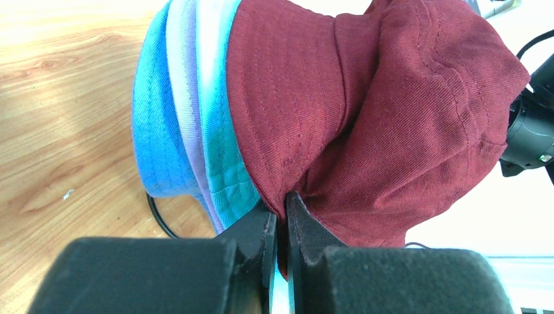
Are the gripper fingertips closer than 55 mm to the teal hat at pixel column 228, row 171? Yes or no?
yes
I need to know whether the lavender hat at pixel column 188, row 131 is less than 30 mm from the hand's fingertips. Yes or no?
no
How deep is the blue hat at pixel column 154, row 125 relative to the fingertips, in the gripper's pointing direction?
11 mm
From the jaws, how far left or right is the blue hat at pixel column 154, row 125?
left 57 mm
